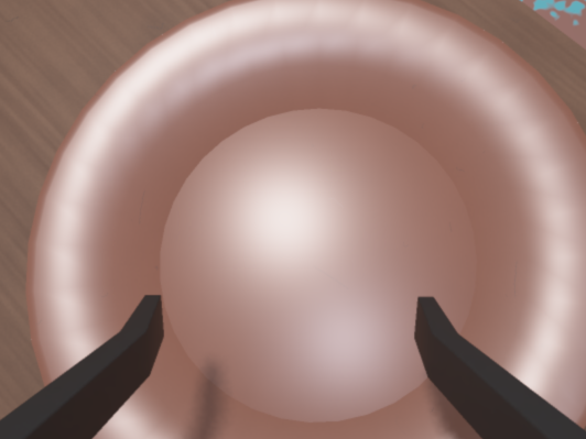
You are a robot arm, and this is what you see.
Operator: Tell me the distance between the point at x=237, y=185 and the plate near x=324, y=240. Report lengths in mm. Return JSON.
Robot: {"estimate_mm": 37}
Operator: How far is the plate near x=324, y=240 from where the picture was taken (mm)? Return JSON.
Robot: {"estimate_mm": 215}
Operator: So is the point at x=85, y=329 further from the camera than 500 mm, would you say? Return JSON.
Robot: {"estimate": false}
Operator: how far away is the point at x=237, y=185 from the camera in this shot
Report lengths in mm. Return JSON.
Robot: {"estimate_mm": 222}
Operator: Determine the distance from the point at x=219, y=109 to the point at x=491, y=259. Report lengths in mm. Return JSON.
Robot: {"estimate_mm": 109}
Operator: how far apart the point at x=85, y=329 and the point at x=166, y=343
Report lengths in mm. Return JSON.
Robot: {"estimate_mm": 27}
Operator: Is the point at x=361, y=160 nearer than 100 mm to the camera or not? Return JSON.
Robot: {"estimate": false}
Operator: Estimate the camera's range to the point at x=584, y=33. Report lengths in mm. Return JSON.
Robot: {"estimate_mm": 227}
